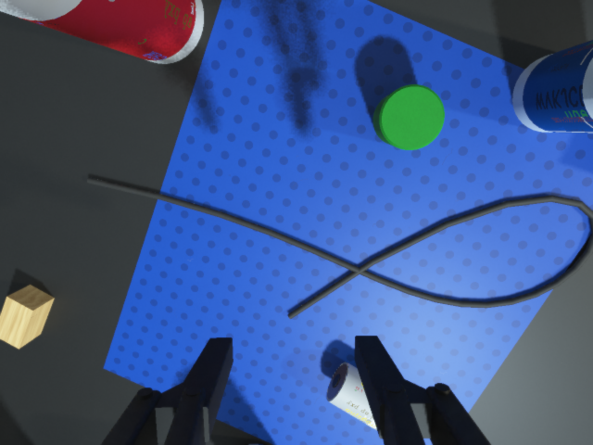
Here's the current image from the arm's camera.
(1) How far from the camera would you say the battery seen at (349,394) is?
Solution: 286mm
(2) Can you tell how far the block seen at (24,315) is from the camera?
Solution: 313mm
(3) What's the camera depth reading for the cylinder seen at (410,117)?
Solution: 216mm
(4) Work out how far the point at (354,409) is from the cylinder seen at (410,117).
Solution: 215mm
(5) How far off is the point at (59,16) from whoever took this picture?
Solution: 160mm
